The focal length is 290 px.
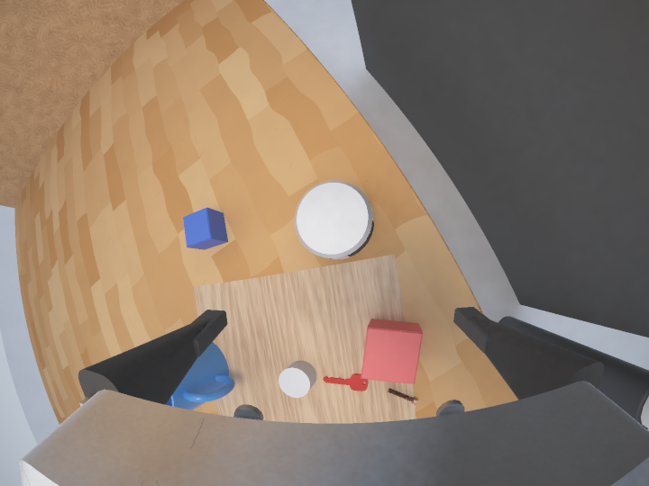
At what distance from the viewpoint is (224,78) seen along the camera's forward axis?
1.329 feet

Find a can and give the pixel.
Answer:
(333, 220)

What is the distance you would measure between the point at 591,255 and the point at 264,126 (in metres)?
0.613

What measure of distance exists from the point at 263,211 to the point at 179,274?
0.160 m

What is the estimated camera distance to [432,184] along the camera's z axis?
1004 mm

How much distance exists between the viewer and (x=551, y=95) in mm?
308

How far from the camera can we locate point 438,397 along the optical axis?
0.290 m

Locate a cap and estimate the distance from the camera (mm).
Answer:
(297, 379), 300 mm

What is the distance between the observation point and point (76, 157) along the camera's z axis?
0.507 metres

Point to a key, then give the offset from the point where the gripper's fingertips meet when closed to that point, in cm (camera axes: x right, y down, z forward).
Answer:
(351,382), offset (2.4, 12.9, 19.3)

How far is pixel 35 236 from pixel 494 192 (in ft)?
4.290

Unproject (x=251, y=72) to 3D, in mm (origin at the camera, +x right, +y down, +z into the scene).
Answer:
(-115, -267, 394)

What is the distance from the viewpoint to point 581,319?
1.600ft

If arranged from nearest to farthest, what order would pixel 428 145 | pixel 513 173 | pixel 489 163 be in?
pixel 513 173
pixel 489 163
pixel 428 145

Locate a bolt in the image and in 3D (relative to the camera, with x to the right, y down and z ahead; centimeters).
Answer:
(403,396), at (9.0, 17.5, 29.2)

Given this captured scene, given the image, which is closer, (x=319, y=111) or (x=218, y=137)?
(x=319, y=111)

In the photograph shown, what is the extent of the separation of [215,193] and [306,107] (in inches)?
6.74

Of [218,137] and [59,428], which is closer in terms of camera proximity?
[59,428]

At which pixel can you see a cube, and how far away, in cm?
(391, 351), 25.8 cm

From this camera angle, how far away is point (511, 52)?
329 millimetres

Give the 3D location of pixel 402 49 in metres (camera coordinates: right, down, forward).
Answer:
(0.222, -0.552, 0.683)

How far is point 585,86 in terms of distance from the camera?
23.2 centimetres
